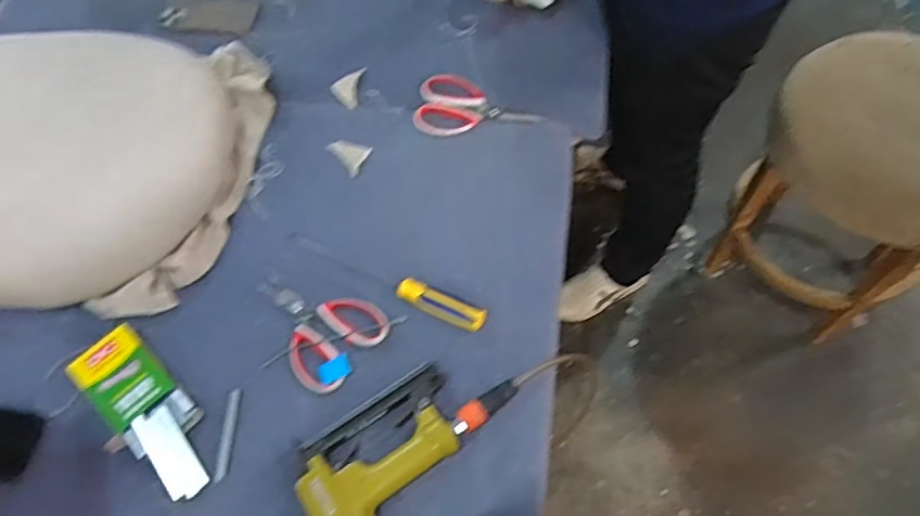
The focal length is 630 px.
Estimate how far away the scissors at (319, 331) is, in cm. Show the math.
Opposite edges: (259, 286), (350, 374)
Actual size across the line of sight ≈ 15.7 cm
Apparent size = √((350 − 259)² + (374 − 286)²) = 127 px
Distance = focal length × actual size ÷ apparent size = 630 × 15.7 ÷ 127 = 77.9 cm
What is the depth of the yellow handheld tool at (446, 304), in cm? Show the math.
Opposite edges: (396, 286), (483, 324)
Actual size across the line of sight ≈ 11.8 cm
Apparent size = √((483 − 396)² + (324 − 286)²) = 95 px
Distance = focal length × actual size ÷ apparent size = 630 × 11.8 ÷ 95 = 78.3 cm
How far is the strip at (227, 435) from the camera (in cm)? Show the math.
Opposite edges: (236, 388), (218, 482)
Actual size across the line of sight ≈ 10.9 cm
Apparent size = √((236 − 218)² + (482 − 388)²) = 96 px
Distance = focal length × actual size ÷ apparent size = 630 × 10.9 ÷ 96 = 71.5 cm
